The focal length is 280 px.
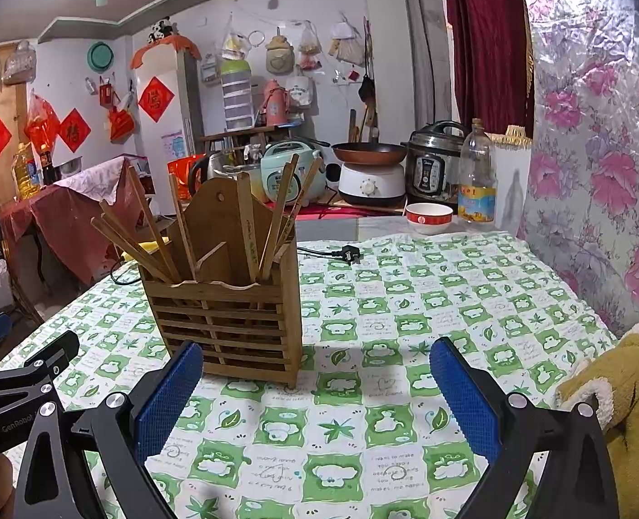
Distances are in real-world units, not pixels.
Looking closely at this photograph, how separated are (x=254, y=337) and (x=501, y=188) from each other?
86.3 centimetres

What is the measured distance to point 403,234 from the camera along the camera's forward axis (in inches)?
23.11

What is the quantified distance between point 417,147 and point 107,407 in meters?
0.937

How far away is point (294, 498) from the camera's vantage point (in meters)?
0.146

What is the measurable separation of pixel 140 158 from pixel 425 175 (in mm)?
2858

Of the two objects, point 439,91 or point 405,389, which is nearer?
point 405,389

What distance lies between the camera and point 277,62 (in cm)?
191.2

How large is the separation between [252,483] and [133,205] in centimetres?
203.9

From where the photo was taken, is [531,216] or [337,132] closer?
[531,216]

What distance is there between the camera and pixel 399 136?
6.647 ft

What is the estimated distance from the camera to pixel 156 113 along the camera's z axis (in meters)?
1.939

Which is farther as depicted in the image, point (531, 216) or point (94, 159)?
point (94, 159)

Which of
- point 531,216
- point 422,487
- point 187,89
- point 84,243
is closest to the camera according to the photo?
point 422,487

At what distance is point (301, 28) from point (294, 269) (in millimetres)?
2492

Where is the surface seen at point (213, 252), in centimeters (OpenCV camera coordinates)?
(-9.6, -0.7, 24.0)

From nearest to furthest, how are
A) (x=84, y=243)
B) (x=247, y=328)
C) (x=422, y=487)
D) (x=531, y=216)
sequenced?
1. (x=422, y=487)
2. (x=247, y=328)
3. (x=531, y=216)
4. (x=84, y=243)

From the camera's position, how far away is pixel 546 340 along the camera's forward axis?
25.4cm

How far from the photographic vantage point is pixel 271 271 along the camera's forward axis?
21.0cm

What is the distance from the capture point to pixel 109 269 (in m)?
1.535

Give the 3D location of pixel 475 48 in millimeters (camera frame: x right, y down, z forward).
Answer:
(552, -746, 658)

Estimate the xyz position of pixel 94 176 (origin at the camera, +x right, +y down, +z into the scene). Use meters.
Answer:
(-1.365, -0.511, 1.236)

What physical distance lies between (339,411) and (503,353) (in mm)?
196

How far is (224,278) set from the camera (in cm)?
25.8
